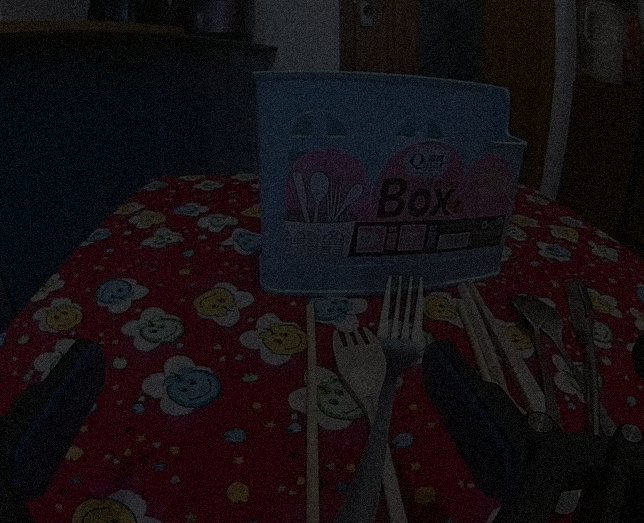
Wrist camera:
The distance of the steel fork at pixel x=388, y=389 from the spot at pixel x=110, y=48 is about 72 cm.
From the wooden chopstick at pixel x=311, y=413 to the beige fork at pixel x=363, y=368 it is 4 cm.
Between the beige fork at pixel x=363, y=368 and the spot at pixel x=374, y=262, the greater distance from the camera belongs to the spot at pixel x=374, y=262.
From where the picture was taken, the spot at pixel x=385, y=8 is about 117 cm away.
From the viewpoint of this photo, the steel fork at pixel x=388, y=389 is 18 cm away.
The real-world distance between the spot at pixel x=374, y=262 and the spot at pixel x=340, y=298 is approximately 3 cm.
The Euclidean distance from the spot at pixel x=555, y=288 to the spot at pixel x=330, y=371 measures 20 cm.
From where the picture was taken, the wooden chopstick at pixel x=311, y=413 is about 16 cm away.
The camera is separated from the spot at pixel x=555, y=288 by 27 cm.
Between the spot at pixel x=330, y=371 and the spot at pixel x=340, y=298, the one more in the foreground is the spot at pixel x=330, y=371.
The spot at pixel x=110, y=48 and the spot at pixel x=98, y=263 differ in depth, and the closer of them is the spot at pixel x=98, y=263.
